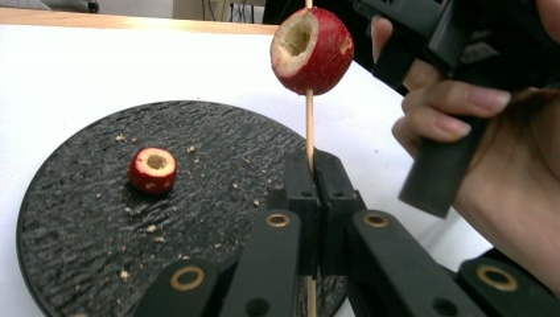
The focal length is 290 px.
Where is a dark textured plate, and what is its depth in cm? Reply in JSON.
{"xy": [86, 241], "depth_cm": 15.2}
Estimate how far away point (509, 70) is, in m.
0.14
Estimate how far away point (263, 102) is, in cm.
34.0
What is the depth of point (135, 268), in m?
0.15
